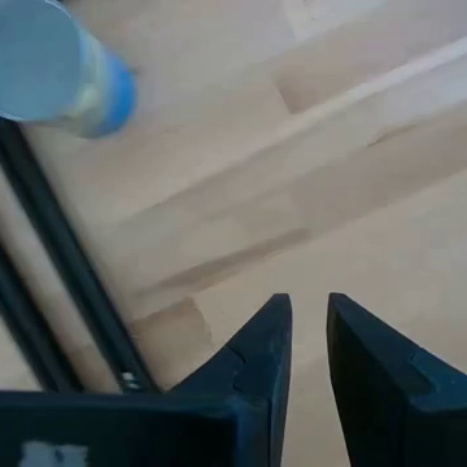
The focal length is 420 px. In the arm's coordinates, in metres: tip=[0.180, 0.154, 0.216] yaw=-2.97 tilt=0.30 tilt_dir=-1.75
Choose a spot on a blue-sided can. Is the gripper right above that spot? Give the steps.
Blue-sided can: pixel (43, 65)
Where the gripper would land: (250, 243)
Offset right in the picture ≈ -0.117 m
Offset up in the picture ≈ 0.104 m
Picture right, in the arm's axes = (cos(yaw), sin(yaw)) = (cos(-2.97), sin(-2.97)) = (-0.985, -0.171)
Picture up, in the arm's axes = (-sin(yaw), cos(yaw)) = (0.171, -0.985)
Move = offset right * picture right + offset up * picture up = -0.117 * (-0.985, -0.171) + 0.104 * (0.171, -0.985) = (0.133, -0.082) m
Target = tip + move = (0.180, 0.154) + (0.133, -0.082) = (0.313, 0.072) m
Length of the move = sqrt(0.133^2 + (-0.082)^2) = 0.156 m
Lined up (within 0.02 m)? 0.156 >= 0.02, so no
